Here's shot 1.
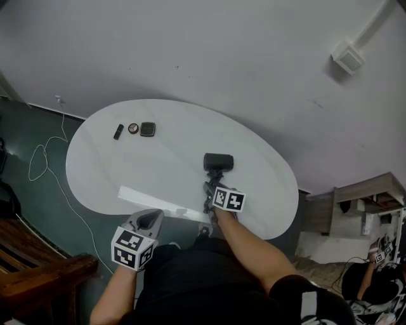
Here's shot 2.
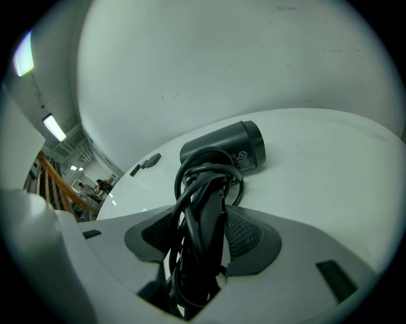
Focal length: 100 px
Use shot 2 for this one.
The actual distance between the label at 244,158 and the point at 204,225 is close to 9.9 centimetres.
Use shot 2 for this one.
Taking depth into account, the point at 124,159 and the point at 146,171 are 116.8 centimetres apart.
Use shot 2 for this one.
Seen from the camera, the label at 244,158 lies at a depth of 12.9 centimetres.
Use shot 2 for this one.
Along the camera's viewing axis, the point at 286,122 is 18.4 centimetres out.
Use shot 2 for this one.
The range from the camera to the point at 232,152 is 12.9 centimetres.
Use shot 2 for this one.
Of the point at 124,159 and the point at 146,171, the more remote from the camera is the point at 124,159.
